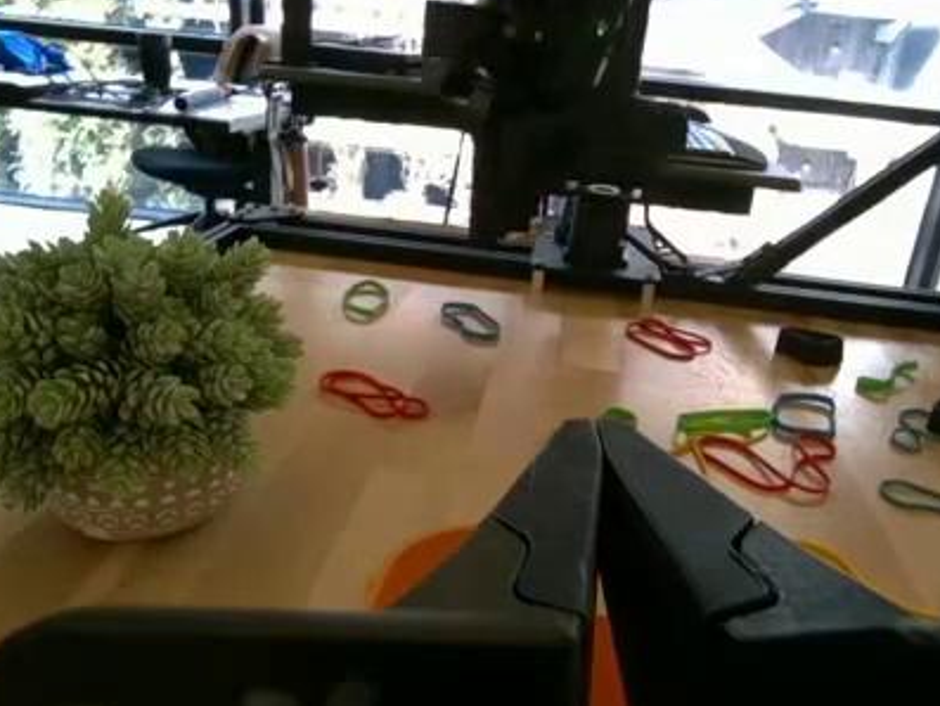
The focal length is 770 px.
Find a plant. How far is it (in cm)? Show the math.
Pixel: (121, 351)
Edge pixels: (41, 245), (148, 470)
Apparent span = √((148 - 41)² + (470 - 245)²) = 249 px
Actual span ≈ 10.3 cm
Depth = focal length × actual span / apparent span = 770 × 10.3 / 249 = 31.9 cm
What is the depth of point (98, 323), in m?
0.299
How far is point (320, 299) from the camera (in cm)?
65.9
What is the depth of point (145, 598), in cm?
31.9
